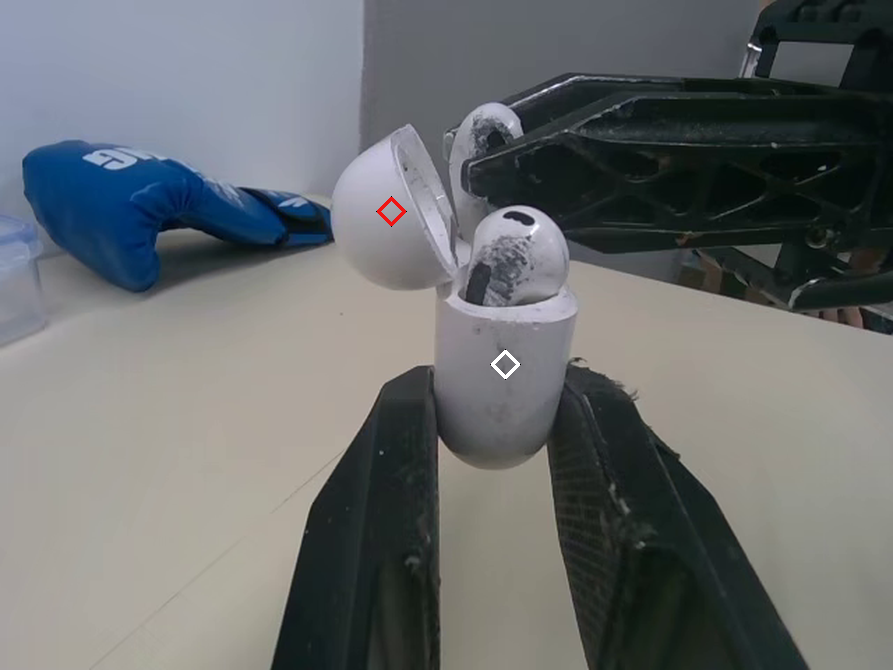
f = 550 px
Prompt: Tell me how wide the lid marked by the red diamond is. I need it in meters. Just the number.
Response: 0.018

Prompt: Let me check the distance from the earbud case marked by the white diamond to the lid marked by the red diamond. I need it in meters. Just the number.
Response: 0.026

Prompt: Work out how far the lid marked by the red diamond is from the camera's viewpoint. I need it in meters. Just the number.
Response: 0.074

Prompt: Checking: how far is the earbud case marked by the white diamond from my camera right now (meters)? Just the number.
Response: 0.073

